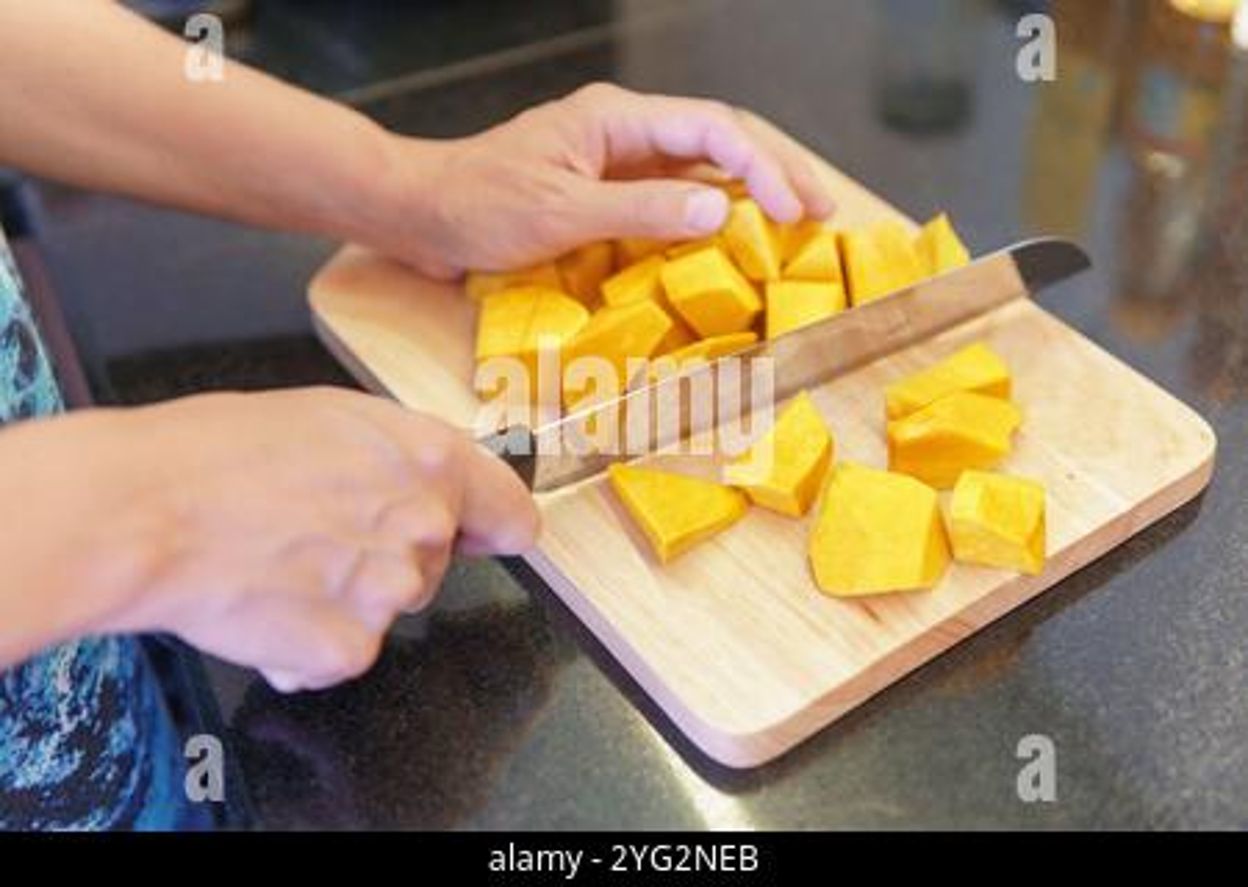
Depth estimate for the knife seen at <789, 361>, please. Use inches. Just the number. 30.8
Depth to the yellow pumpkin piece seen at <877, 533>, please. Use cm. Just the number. 71.9
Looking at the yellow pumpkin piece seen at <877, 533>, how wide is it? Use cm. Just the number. 4.4
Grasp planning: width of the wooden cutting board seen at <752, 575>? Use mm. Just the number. 200
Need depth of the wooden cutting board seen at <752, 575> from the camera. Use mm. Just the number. 727
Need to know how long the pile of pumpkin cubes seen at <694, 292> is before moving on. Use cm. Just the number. 18.3
